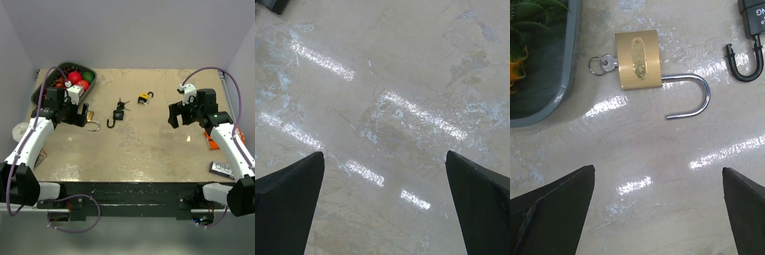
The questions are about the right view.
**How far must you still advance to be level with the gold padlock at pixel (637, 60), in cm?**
~15.9 centimeters

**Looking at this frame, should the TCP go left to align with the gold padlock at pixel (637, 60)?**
Yes

